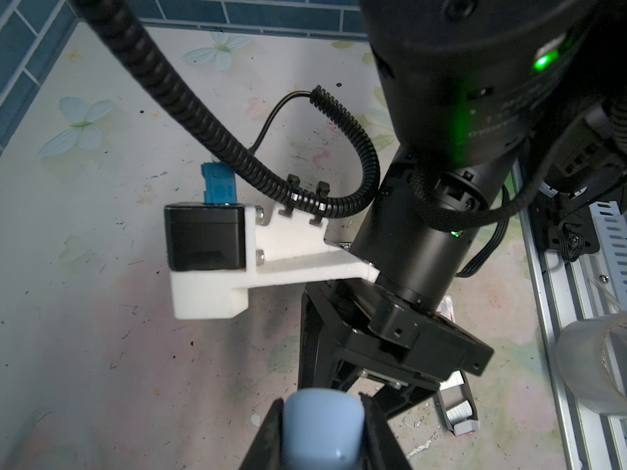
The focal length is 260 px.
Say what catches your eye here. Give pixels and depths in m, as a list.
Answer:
- blue stapler [324,431]: 0.069 m
- tape roll [622,374]: 0.257 m

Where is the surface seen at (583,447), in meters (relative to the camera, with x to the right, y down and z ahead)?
(0.269, 0.196, 0.238)

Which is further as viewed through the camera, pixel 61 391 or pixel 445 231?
pixel 61 391

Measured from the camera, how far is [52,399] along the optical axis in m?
0.266

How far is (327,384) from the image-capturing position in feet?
0.416

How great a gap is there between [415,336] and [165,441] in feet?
0.914

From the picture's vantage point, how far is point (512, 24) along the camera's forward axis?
0.055m

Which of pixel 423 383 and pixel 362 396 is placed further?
pixel 423 383

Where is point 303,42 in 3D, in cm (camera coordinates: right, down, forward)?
(-1.7, -29.8, 46.7)

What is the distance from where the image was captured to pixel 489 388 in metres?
0.260

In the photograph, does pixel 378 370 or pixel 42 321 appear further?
pixel 42 321

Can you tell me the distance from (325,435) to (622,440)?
0.376 meters

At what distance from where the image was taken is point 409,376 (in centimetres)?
11.9

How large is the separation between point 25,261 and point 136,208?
134mm

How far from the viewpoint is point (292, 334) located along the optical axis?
0.285 m

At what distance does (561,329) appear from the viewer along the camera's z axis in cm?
28.1

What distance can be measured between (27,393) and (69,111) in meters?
0.363

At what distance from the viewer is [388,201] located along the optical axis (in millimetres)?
134
